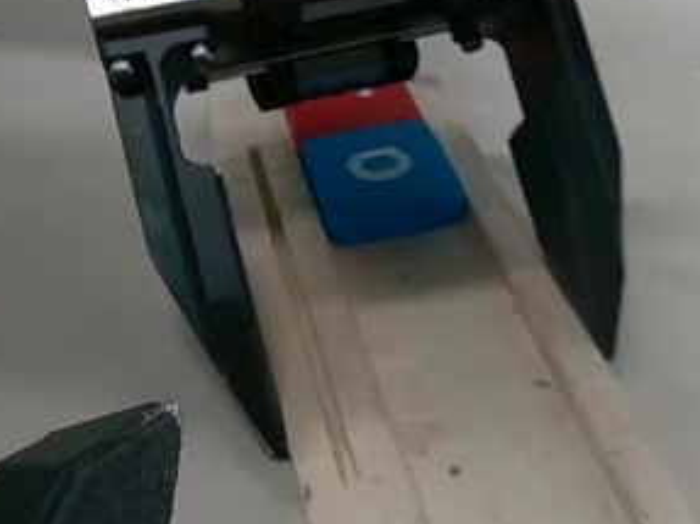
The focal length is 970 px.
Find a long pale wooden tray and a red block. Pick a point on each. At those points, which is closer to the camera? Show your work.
Long pale wooden tray: pixel (486, 486), depth ≈ 17.3 cm
Red block: pixel (350, 115), depth ≈ 24.0 cm
Compare the depths: 17.3 < 24.0
Closer: long pale wooden tray
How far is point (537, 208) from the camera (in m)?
0.213
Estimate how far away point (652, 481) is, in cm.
17.5
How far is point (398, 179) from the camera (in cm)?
22.6
